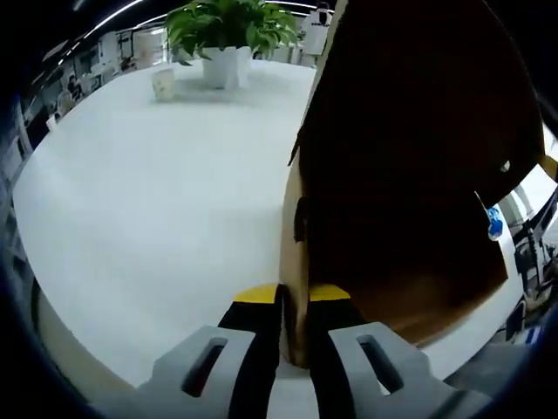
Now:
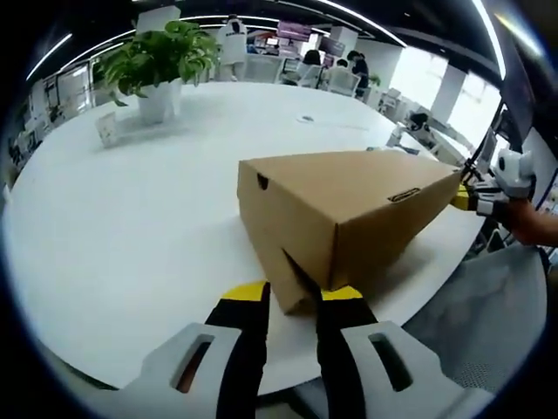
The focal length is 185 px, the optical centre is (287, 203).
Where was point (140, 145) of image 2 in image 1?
[193, 107]
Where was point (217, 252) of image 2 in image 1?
[227, 253]
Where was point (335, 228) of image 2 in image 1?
moved
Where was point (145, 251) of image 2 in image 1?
[149, 222]
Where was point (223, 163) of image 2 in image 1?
[276, 146]
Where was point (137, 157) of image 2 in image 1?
[184, 118]
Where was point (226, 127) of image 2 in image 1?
[292, 108]
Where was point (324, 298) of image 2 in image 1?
on the gripper
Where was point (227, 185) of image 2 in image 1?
[271, 172]
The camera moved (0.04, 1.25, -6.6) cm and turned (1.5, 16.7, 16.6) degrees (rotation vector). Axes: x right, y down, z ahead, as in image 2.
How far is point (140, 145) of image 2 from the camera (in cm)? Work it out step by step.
Same point in image 1: (193, 107)
Lens distortion: too large to triangulate
Depth by eye ≈ 32.9 cm
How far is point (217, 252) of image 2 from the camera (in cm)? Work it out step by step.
Same point in image 1: (227, 253)
Lens distortion: small
Corrected for the turn = (227, 253) rotated by (-1.5, -16.7, -16.6) degrees = (181, 292)
Shift in y = 292 − 252 = 40 px
Pixels from centre = 292 − 203 = 89 px
Depth = (focal length × move down − pixels from centre × move ahead) ÷ shift = (185 × 1.25 − 89 × (-6.6)) ÷ 40 = (231.25 − (-587.4)) ÷ 40 = 818.65 ÷ 40 = 20.5 cm
